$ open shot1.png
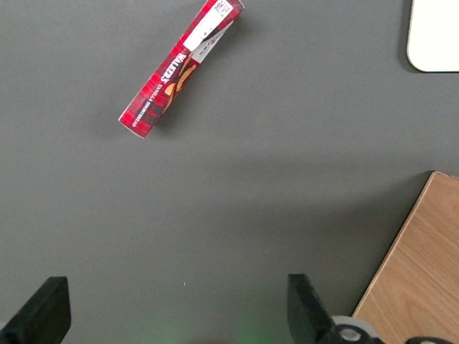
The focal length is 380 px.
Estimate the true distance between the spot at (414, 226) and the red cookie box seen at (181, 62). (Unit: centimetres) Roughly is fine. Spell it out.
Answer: forty-four centimetres
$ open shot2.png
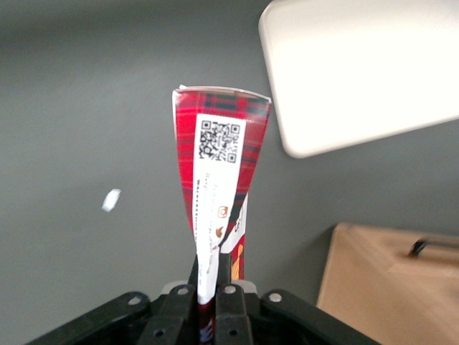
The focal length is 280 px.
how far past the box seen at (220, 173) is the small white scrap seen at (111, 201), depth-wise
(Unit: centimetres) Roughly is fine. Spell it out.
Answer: forty-two centimetres
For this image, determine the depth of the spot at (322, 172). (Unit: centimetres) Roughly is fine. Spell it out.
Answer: fifty-three centimetres
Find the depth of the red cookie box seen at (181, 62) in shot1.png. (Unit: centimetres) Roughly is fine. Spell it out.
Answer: forty-six centimetres
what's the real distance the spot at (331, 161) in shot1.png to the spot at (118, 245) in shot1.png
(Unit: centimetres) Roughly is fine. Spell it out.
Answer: thirty-eight centimetres
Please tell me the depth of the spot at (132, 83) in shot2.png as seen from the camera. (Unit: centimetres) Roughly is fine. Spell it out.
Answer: forty-eight centimetres
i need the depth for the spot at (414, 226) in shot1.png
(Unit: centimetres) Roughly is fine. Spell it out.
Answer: sixty-one centimetres
